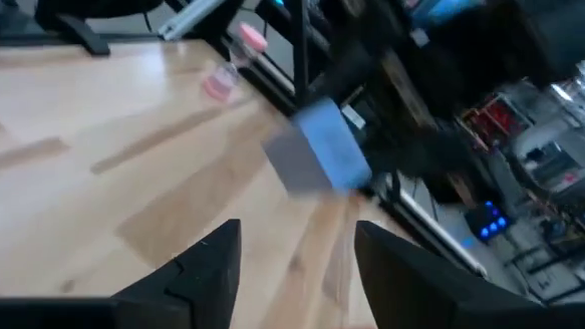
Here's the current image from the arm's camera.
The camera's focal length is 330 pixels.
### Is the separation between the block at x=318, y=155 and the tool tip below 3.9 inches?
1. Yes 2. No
1. Yes

